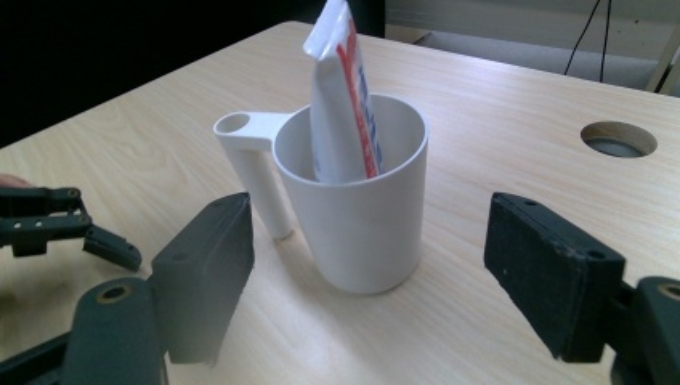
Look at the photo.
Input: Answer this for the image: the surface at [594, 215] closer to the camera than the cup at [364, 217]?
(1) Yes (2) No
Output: 2
